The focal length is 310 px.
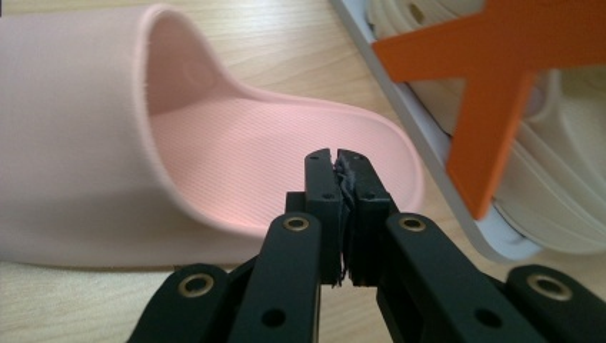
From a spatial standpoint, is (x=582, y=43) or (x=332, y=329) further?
(x=332, y=329)

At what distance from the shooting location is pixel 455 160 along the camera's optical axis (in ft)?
0.621

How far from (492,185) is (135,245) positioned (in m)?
0.184

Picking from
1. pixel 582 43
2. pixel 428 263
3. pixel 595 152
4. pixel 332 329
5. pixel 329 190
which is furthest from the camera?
pixel 595 152

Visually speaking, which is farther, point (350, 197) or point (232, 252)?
point (232, 252)

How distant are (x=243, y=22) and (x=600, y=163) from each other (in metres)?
0.254

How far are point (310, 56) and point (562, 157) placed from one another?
0.546 feet

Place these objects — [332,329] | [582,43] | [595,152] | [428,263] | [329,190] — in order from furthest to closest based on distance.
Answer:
[595,152] > [332,329] > [582,43] > [329,190] > [428,263]

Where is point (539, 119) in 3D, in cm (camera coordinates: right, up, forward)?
(12.6, 2.8, 16.3)

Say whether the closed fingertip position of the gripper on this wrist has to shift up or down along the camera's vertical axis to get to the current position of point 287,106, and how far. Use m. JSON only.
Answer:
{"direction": "up", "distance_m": 0.042}

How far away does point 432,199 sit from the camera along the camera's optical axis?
20.2cm

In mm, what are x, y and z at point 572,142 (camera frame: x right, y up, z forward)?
(138, 15, 158)

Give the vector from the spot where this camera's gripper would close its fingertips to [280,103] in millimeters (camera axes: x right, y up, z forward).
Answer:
(-23, 43, 76)

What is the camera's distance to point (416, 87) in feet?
0.716

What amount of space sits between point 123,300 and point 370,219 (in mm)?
126

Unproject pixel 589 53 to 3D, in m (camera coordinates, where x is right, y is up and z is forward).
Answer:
(0.110, 0.045, 0.119)

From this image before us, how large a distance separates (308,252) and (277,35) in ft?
0.676

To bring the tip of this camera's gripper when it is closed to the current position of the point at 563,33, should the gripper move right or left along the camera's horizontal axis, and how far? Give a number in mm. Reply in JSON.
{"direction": "right", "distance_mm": 95}

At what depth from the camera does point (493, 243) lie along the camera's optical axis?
185mm

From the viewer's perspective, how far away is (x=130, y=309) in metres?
0.140

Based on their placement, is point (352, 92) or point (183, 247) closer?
point (183, 247)

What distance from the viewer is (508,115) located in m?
0.153

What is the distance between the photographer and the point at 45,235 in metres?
0.118

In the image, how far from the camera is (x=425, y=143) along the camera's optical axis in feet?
0.684

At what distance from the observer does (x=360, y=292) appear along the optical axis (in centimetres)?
16.7

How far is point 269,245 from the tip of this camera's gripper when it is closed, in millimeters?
50

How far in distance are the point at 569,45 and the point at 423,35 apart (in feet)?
0.253
